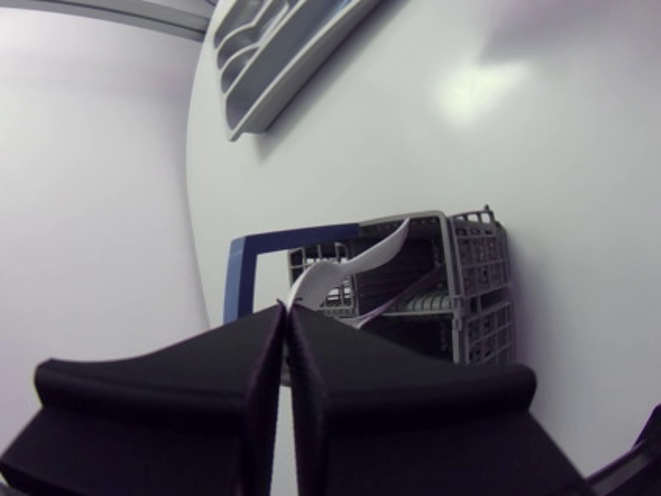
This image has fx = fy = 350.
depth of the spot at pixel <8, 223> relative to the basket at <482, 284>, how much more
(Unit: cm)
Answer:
28.3 cm
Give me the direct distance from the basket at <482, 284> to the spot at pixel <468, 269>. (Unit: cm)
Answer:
2.0 cm
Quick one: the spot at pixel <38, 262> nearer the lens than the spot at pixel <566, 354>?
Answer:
No
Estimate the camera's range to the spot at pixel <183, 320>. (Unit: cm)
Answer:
68.9 cm
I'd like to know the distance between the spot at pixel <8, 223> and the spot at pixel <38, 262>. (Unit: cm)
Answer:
11.3 cm
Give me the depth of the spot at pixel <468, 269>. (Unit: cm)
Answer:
20.2 cm
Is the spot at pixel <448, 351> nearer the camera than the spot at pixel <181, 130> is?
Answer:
Yes
